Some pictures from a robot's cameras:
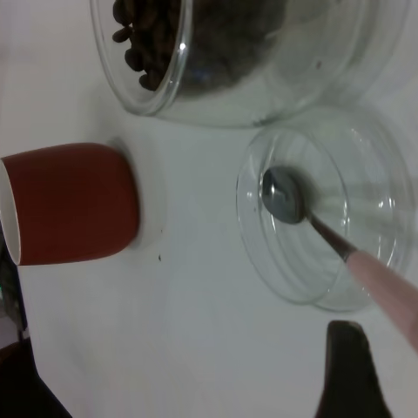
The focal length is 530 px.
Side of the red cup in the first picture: left.
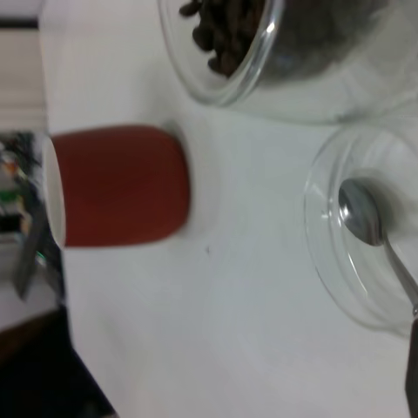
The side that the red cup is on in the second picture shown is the left.
